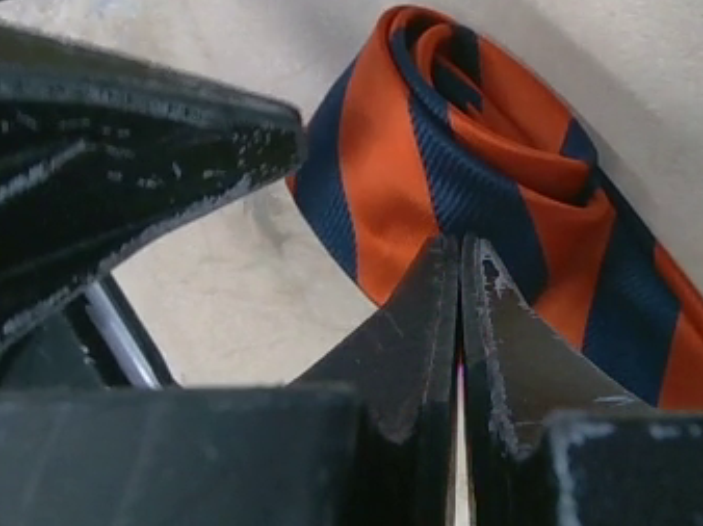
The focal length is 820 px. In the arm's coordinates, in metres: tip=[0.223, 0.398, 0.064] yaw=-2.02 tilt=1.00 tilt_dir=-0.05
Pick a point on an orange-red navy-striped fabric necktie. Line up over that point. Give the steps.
Orange-red navy-striped fabric necktie: at (435, 138)
Going straight down, the gripper lands at: (574, 234)
Error right in the picture ~ -0.006 m
Error up in the picture ~ 0.022 m
Picture right, in the arm's axes = (cos(yaw), sin(yaw)) = (cos(-2.02), sin(-2.02)) = (-0.434, -0.901)
Picture up, in the arm's axes = (-sin(yaw), cos(yaw)) = (0.901, -0.434)
Move = error right * picture right + error up * picture up = -0.006 * (-0.434, -0.901) + 0.022 * (0.901, -0.434) = (0.022, -0.004) m
Target = tip + move = (0.223, 0.398) + (0.022, -0.004) = (0.245, 0.394) m
Distance to move = sqrt(0.022**2 + (-0.004)**2) = 0.022 m
Lined up already (within 0.02 m)? 0.022 >= 0.02, so no
